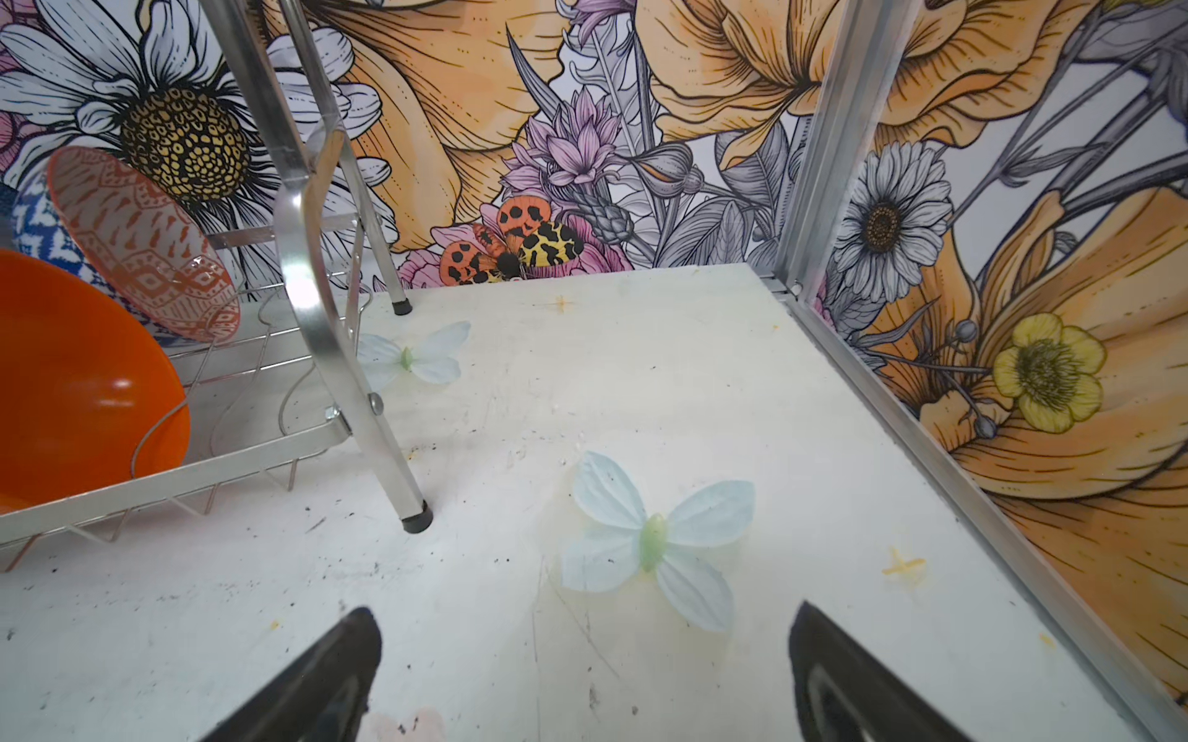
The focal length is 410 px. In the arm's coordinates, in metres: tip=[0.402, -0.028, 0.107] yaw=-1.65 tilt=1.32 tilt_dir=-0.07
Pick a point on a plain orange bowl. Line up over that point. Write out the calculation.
Plain orange bowl: at (88, 377)
Where the gripper would land: below the picture
Offset right in the picture ≈ -0.267 m
Offset up in the picture ≈ 0.140 m
Picture right, in the arm's axes = (cos(yaw), sin(yaw)) = (cos(-1.65), sin(-1.65)) = (-0.079, -0.997)
Picture up, in the arm's axes = (-sin(yaw), cos(yaw)) = (0.997, -0.079)
Move = offset right × picture right + offset up × picture up = -0.267 × (-0.079, -0.997) + 0.140 × (0.997, -0.079) = (0.161, 0.255) m
New position = tip + move = (0.402, -0.028) + (0.161, 0.255) = (0.563, 0.227) m
Distance to move = √(0.161² + 0.255²) = 0.302 m
Lined up before moving (within 0.02 m)? 0.302 ≥ 0.02, so no
